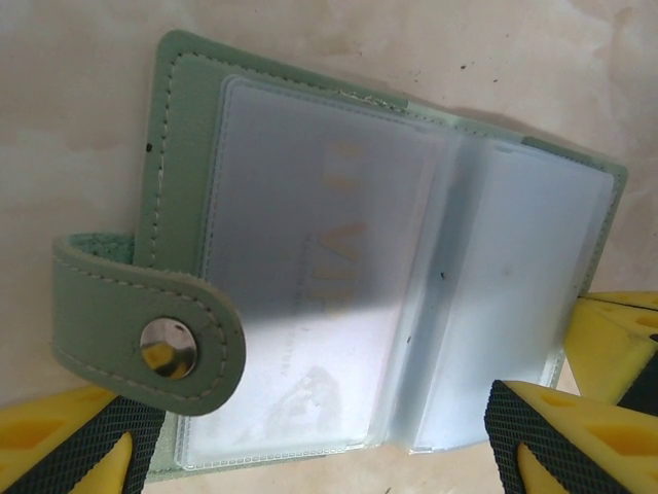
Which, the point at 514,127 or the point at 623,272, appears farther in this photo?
the point at 623,272

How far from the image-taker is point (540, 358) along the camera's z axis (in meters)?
0.144

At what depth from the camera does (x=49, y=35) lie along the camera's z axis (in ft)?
0.241

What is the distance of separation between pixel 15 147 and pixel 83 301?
35mm

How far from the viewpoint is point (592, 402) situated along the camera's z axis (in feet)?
0.253

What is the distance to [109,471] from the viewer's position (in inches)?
2.89

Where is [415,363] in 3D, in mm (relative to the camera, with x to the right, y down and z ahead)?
(29, 35, 123)

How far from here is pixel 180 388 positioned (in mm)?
63

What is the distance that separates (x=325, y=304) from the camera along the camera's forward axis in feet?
0.350

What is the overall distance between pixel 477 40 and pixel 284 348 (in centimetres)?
9.8

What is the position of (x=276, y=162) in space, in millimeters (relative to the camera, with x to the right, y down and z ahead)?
(-11, -20, 94)

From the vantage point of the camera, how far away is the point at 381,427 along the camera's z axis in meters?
0.126

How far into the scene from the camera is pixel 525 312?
5.22 inches

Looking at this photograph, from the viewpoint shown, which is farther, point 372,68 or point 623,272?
point 623,272

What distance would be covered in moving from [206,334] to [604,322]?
130mm

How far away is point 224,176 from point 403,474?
123 millimetres

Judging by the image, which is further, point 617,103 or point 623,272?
point 623,272
